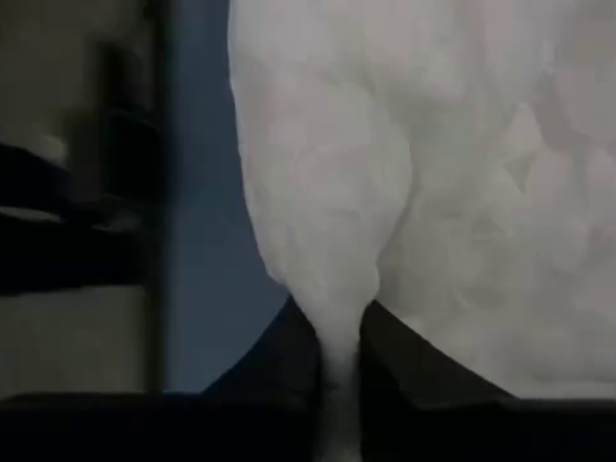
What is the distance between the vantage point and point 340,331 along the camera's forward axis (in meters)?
0.090

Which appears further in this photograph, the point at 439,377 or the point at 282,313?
the point at 282,313

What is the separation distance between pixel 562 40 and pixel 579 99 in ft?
0.075

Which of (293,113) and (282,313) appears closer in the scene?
(282,313)

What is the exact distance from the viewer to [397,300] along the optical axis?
0.147m

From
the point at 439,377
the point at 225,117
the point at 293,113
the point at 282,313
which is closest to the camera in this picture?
the point at 439,377

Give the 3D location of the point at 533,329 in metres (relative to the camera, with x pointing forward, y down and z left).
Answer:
(0.155, 0.036, -0.082)

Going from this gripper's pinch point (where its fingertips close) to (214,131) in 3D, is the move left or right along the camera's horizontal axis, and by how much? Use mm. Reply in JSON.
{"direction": "left", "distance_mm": 53}

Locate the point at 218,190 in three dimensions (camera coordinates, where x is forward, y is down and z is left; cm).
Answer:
(20.9, -2.0, 4.5)

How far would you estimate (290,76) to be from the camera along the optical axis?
0.126 m

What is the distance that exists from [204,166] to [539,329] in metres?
0.164

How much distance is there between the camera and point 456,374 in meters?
0.064

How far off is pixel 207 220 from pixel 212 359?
72mm

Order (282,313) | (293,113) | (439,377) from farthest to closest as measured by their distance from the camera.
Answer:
(293,113) > (282,313) > (439,377)

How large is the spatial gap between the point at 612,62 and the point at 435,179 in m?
0.081

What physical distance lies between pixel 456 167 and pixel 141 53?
172mm

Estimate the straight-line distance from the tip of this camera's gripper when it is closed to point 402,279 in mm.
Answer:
47

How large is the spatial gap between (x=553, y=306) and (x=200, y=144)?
0.561ft

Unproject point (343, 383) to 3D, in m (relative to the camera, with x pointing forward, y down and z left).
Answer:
(0.088, 0.032, -0.007)

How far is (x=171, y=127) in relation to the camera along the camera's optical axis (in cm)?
21.5

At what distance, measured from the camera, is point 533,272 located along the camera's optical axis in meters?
0.155

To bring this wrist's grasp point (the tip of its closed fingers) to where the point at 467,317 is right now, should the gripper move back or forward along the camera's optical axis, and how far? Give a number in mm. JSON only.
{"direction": "forward", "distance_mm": 45}

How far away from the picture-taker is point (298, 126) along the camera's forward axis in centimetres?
12.4

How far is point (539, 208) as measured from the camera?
0.510ft

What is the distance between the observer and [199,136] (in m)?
0.211

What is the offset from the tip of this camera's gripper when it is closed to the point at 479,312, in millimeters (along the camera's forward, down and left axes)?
(45, 11, -57)

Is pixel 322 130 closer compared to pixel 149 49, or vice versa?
pixel 322 130
